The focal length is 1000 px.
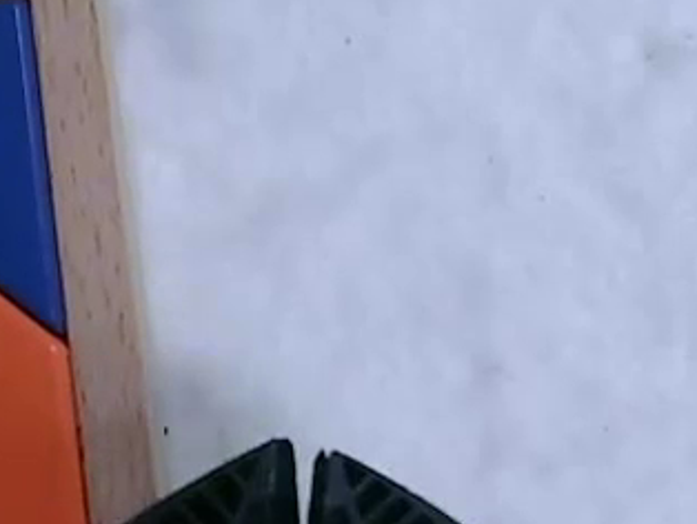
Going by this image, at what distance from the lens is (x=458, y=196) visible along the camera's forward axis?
0.481 feet

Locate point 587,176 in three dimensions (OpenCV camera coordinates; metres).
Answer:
(0.035, -0.012, 0.146)

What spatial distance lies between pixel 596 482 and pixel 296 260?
0.176 feet

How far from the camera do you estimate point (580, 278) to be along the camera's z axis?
14.4cm

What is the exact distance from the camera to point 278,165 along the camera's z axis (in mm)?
148

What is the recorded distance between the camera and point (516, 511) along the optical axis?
5.57 inches

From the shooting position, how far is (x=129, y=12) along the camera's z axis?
0.500 feet

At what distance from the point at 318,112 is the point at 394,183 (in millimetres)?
15

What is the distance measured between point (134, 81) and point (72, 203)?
22 mm

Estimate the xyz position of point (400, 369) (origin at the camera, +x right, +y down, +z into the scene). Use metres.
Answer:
(0.008, 0.016, 0.144)

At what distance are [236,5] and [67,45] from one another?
25 mm

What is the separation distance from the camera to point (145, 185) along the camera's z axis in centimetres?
14.9

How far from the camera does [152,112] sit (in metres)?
0.150

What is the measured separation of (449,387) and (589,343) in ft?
0.069

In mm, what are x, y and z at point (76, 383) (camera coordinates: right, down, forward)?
(-38, 17, 139)

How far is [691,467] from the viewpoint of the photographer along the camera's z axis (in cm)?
14.1

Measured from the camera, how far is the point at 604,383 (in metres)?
0.143
